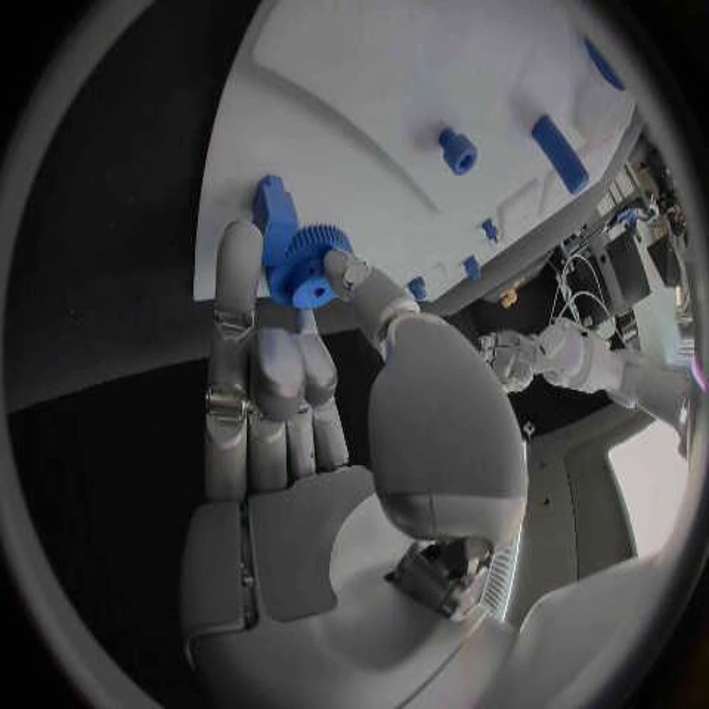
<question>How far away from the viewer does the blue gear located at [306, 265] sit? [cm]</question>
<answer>11.2 cm</answer>
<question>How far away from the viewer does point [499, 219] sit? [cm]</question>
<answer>16.1 cm</answer>
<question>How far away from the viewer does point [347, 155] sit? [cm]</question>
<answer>7.3 cm</answer>
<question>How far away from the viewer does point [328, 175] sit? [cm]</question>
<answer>7.9 cm</answer>
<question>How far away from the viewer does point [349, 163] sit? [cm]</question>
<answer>7.7 cm</answer>
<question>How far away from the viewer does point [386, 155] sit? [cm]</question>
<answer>7.8 cm</answer>
